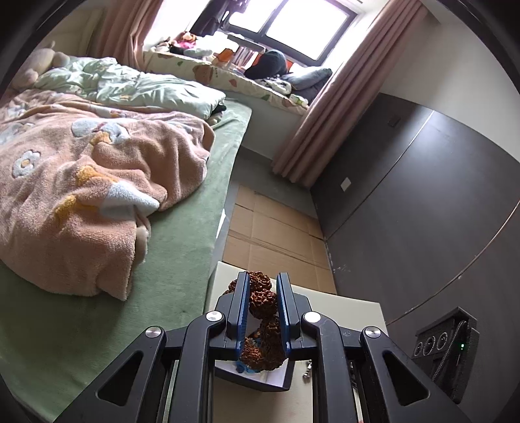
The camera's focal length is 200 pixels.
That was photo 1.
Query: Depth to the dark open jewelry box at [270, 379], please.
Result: 20.9 cm.
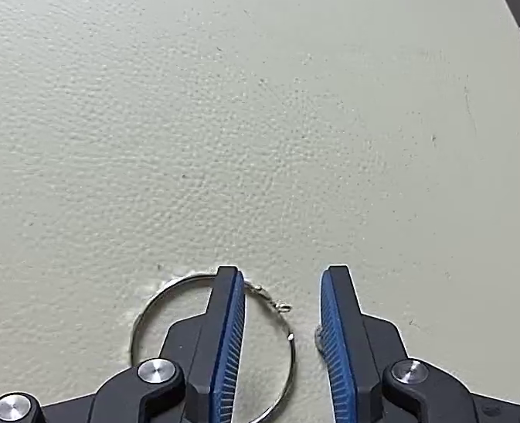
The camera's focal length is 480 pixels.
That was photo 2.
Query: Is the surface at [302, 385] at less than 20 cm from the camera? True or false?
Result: True.
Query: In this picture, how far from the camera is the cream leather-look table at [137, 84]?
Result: 15.2 cm.
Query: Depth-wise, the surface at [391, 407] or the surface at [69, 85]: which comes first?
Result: The surface at [391, 407].
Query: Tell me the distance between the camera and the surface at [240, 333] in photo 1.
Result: 7.4 cm.
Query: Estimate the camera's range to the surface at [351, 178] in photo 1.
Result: 131.4 cm.
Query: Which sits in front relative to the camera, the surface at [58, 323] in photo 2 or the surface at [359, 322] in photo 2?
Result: The surface at [359, 322] in photo 2.
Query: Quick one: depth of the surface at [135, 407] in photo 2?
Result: 7.0 cm.
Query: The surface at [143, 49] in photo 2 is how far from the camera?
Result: 15.7 cm.
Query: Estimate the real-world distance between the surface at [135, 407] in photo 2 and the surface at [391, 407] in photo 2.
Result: 4.3 cm.
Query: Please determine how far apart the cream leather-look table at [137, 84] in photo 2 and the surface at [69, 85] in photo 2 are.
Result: 2.3 cm.
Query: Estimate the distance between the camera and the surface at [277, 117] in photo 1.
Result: 145.3 cm.
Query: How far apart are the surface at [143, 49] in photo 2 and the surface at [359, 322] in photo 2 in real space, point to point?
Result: 11.8 cm.
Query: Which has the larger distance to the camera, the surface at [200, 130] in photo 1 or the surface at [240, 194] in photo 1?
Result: The surface at [240, 194] in photo 1.
